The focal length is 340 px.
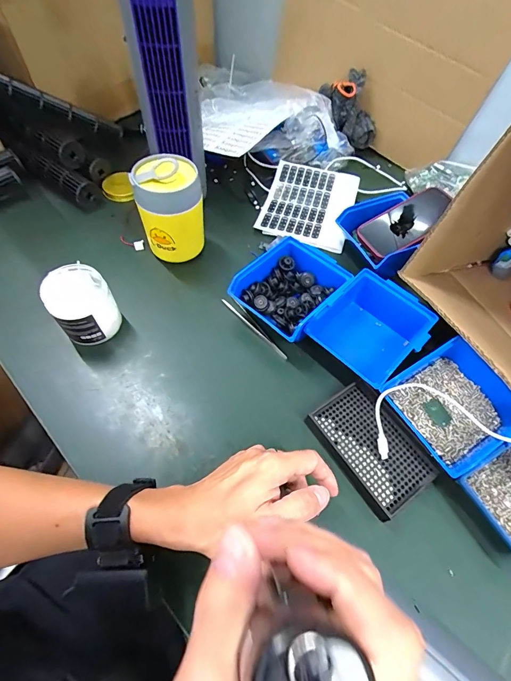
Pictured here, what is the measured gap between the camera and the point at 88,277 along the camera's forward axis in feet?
1.431

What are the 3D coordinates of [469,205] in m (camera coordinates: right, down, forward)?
(0.248, -0.156, 0.393)

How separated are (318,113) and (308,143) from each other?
6.6 cm

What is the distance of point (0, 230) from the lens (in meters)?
0.580

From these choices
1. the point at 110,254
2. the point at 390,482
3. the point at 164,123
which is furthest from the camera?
the point at 110,254

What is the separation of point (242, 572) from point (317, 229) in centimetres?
56.6

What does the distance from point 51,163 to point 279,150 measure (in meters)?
0.430

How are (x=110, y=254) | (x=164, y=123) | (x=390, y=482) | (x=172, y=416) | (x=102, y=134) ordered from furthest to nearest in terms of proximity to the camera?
(x=102, y=134), (x=110, y=254), (x=164, y=123), (x=172, y=416), (x=390, y=482)

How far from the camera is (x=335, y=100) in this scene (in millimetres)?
685

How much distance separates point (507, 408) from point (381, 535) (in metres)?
0.217

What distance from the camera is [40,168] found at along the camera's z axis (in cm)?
62.8

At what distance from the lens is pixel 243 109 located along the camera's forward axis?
672mm

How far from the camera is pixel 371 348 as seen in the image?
1.577ft

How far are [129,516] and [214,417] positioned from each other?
16.6 cm

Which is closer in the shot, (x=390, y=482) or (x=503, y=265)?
(x=390, y=482)

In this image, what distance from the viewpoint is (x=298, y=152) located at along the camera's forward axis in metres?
0.688

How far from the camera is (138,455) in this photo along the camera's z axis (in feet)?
1.298

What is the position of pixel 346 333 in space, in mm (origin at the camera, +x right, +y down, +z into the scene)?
(132, -10, 492)

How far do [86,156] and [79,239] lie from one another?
0.167 metres

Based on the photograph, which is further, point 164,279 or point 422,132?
point 422,132

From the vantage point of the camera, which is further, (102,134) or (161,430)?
(102,134)

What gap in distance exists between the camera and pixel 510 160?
35.4cm

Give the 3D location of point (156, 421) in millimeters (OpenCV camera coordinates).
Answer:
(-119, 98, 410)
